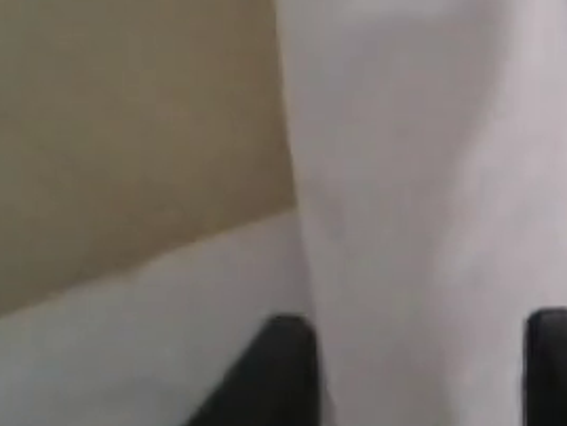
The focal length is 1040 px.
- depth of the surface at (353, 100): 0.201 m
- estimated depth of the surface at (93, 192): 0.215 m
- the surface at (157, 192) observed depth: 0.213 m
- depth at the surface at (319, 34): 0.201 m
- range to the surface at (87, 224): 0.216 m
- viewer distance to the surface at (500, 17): 0.191 m
